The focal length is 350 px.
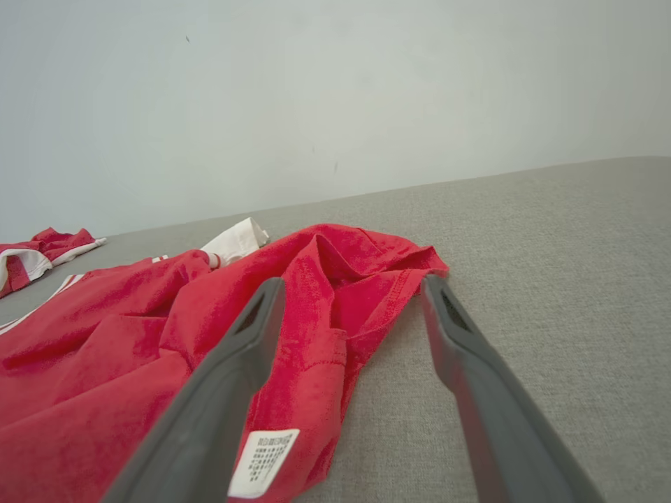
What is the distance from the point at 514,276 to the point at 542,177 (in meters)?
0.207

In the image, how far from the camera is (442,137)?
1.904 ft

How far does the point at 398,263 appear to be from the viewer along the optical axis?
25.6 centimetres

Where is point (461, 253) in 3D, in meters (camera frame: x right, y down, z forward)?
(0.106, 0.002, 0.282)

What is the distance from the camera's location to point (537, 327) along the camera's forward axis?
20.1 cm

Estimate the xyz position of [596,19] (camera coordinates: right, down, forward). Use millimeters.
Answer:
(367, -328, 464)

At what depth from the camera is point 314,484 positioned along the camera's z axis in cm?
16.2

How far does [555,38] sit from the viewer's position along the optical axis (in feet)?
1.593

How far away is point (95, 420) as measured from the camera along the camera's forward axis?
18.2cm

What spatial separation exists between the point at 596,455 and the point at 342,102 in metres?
0.575

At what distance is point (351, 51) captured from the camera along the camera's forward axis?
21.74 inches

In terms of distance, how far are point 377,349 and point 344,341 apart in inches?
1.39

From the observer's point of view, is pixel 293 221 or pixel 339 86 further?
pixel 339 86

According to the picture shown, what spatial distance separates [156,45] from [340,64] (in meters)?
0.310

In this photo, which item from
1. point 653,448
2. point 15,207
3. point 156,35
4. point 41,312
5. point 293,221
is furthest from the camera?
point 15,207

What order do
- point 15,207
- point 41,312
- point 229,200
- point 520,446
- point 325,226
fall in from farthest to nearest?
1. point 15,207
2. point 229,200
3. point 41,312
4. point 325,226
5. point 520,446

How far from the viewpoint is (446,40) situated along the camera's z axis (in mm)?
517

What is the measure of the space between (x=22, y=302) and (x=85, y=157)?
0.418 metres

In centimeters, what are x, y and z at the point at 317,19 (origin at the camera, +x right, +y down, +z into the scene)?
(-2.5, -34.9, 54.3)

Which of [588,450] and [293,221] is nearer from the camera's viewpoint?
[588,450]

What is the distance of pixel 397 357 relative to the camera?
21.4cm

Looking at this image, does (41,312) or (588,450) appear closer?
(588,450)

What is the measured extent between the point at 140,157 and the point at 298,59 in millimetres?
372
